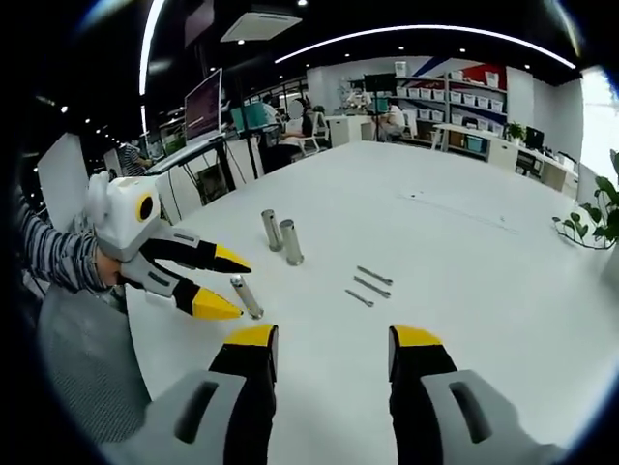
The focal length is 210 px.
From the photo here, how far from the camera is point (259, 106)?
1.470 metres

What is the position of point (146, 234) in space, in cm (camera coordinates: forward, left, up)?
(15.4, 18.2, 0.3)

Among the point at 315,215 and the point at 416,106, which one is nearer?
the point at 315,215

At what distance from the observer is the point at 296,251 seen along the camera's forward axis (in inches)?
10.96

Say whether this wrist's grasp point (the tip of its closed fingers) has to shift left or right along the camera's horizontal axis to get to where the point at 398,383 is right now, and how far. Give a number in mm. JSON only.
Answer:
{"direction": "right", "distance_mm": 29}

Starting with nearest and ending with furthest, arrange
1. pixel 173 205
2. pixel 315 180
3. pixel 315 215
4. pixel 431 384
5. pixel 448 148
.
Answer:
pixel 431 384
pixel 315 215
pixel 315 180
pixel 173 205
pixel 448 148

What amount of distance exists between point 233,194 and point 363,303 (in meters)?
0.500

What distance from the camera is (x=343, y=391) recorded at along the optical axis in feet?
0.469

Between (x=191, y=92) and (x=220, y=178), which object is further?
(x=220, y=178)

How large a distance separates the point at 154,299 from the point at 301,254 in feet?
0.664

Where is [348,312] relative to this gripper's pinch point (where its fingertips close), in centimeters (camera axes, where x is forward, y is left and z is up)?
(8.9, -2.5, -2.1)

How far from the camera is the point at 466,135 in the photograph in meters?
3.102

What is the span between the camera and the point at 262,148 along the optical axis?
7.356ft

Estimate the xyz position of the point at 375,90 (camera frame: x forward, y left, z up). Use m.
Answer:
(2.938, -0.979, 2.673)

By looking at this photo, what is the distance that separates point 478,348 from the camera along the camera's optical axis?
144 mm

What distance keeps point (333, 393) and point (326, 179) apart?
512mm

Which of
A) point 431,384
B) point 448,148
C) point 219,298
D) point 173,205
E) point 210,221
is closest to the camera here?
point 431,384

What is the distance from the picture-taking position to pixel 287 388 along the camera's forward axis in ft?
0.488

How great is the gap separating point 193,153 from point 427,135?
16.794ft

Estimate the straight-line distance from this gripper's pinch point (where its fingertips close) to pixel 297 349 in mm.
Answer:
82

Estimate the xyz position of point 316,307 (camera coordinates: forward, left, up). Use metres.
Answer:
(0.225, 0.006, -0.080)

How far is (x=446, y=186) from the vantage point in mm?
465

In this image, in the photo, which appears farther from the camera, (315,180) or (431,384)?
(315,180)

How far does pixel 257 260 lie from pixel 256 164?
6.811 ft

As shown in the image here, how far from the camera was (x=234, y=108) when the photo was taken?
5.039 feet

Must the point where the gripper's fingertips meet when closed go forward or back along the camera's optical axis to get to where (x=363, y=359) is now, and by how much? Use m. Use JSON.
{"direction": "forward", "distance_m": 0.042}

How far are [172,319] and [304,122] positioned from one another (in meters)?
2.701
